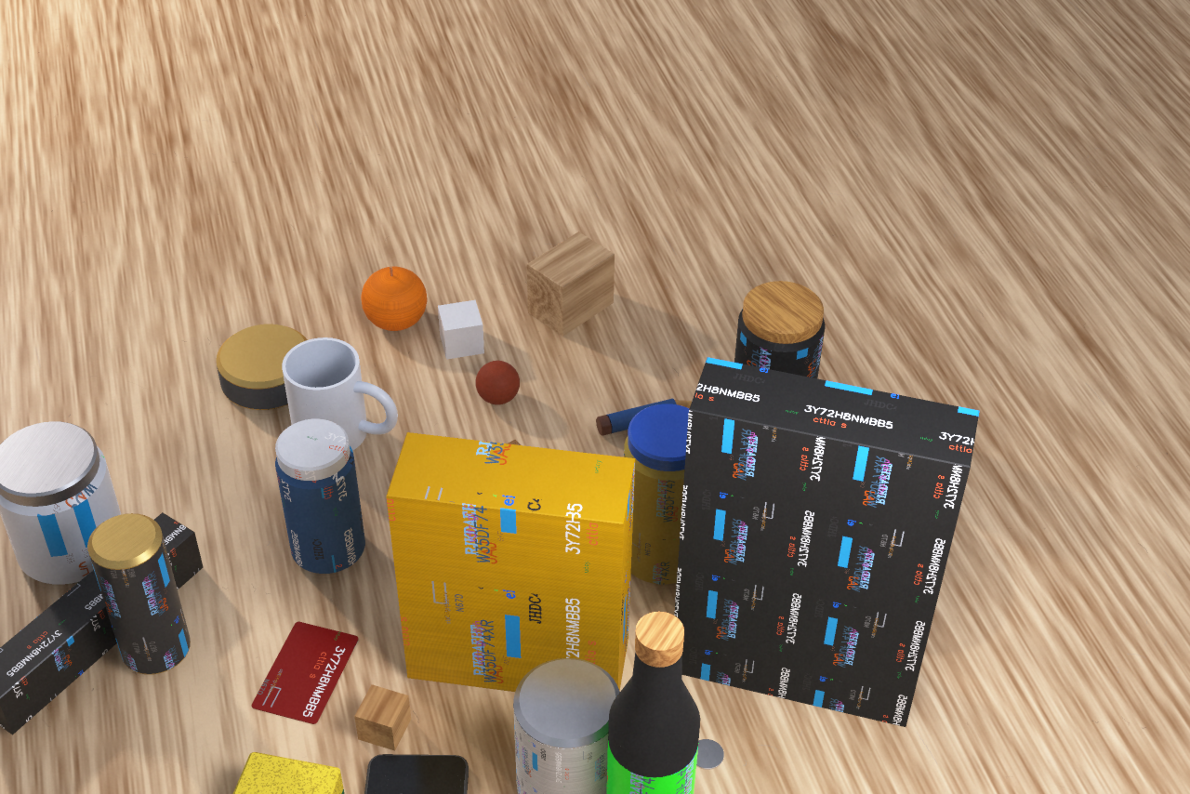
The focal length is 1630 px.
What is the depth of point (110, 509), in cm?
130.3
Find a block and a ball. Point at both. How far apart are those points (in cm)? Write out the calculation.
Block: pixel (570, 283), depth ≈ 150.1 cm
Ball: pixel (497, 382), depth ≈ 144.5 cm
Difference in the image plane ≈ 11.2 cm
Depth difference = 150.1 - 144.5 = 5.6 cm
Total distance = √(difference in the image plane² + depth difference²) = √(11.2² + 5.6²) = 12.5 cm
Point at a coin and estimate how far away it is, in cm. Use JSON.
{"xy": [709, 754], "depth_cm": 120.7}
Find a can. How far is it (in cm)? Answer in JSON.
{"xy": [257, 365], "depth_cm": 145.5}
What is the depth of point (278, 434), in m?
1.443
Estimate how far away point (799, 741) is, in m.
1.218
